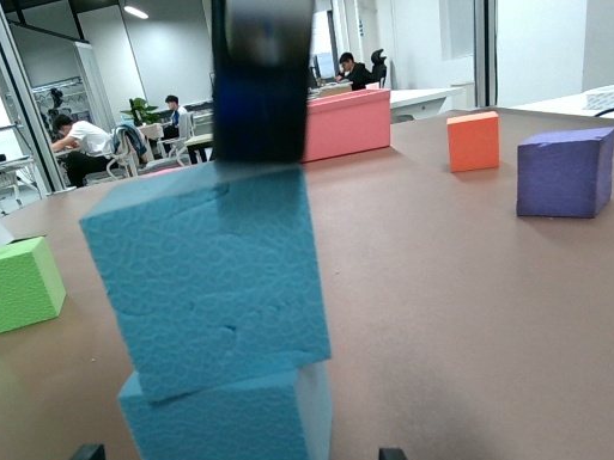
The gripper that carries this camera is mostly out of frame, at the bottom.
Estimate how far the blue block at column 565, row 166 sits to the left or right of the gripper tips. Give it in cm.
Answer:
For the blue block at column 565, row 166: 24.1 cm right.
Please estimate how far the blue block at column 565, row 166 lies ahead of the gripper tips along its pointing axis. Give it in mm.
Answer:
Around 214 mm forward.
